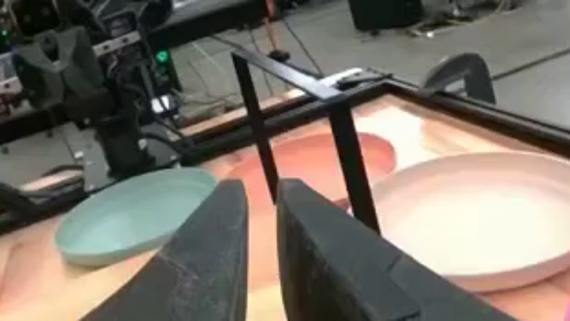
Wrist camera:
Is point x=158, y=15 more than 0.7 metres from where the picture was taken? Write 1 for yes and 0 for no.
1
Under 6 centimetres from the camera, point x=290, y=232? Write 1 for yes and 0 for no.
0
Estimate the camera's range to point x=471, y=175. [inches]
21.1 inches
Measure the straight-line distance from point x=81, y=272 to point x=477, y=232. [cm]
34.4 centimetres
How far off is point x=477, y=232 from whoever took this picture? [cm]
46.6 centimetres
